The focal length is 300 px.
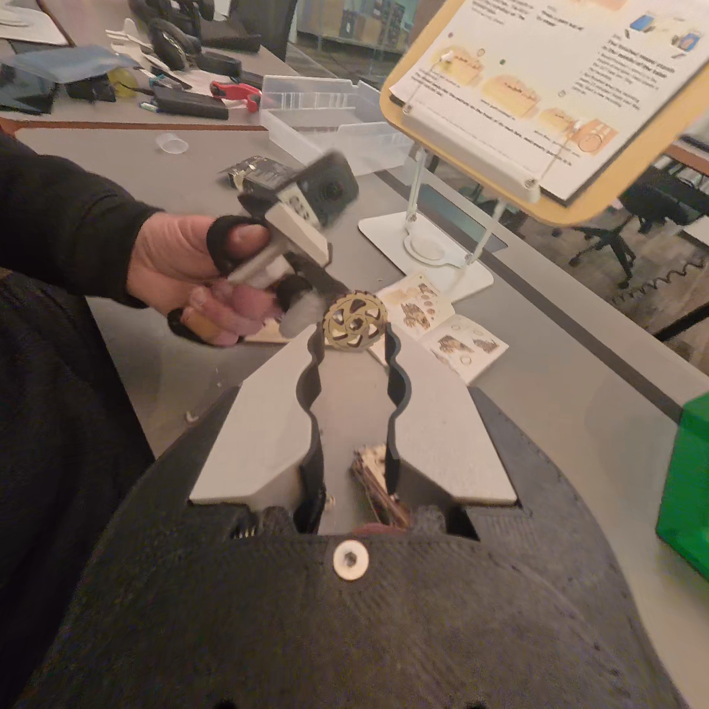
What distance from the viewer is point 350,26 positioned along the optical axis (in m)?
4.095

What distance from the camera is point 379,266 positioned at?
475mm

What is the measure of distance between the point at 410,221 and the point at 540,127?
0.749 feet

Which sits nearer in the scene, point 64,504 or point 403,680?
point 403,680

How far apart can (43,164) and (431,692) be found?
34.1cm

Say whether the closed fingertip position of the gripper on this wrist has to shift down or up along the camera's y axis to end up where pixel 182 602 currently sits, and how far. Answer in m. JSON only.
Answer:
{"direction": "down", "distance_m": 0.052}

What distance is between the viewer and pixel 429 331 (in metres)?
0.405

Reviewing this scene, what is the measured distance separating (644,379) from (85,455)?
703 mm

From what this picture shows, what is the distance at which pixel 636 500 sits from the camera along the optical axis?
333 millimetres

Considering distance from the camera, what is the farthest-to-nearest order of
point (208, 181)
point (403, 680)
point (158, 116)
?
point (158, 116), point (208, 181), point (403, 680)

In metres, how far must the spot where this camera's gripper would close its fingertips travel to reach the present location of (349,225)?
0.429

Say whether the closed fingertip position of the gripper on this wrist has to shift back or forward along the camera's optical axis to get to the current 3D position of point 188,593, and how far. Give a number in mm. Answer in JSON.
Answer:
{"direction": "back", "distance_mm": 107}

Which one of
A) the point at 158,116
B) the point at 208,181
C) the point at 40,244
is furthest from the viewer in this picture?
the point at 158,116

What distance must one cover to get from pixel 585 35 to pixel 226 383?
1.847ft

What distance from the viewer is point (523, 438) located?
0.251 feet

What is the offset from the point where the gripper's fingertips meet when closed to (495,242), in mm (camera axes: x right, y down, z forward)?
(296, -221, 471)

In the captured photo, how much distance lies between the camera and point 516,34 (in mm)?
370

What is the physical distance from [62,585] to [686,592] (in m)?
0.516

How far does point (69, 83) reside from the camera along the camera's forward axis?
51.9cm

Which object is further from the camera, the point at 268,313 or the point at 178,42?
the point at 178,42

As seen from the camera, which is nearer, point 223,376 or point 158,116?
point 223,376

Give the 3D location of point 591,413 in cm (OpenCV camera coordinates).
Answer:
(31.6, 7.8, 39.7)

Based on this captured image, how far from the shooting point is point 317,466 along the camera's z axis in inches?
2.89

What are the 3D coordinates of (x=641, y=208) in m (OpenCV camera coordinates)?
(1.861, -0.948, 1.926)

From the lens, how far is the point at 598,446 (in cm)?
36.7

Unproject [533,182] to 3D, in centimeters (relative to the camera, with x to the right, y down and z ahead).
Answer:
(20.2, -19.5, 33.6)

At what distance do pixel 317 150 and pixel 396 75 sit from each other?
18.9 cm
